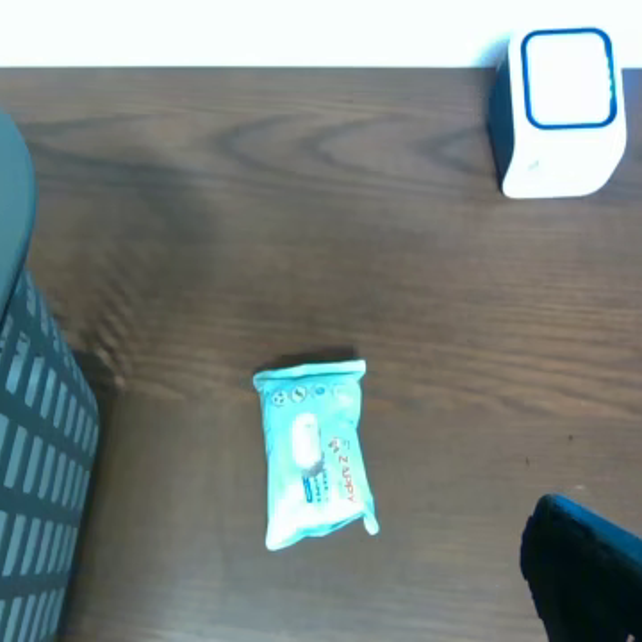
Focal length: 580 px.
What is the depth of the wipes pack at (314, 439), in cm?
40.8
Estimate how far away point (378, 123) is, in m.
0.555
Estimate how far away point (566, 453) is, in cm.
42.4
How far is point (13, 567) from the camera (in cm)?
28.5
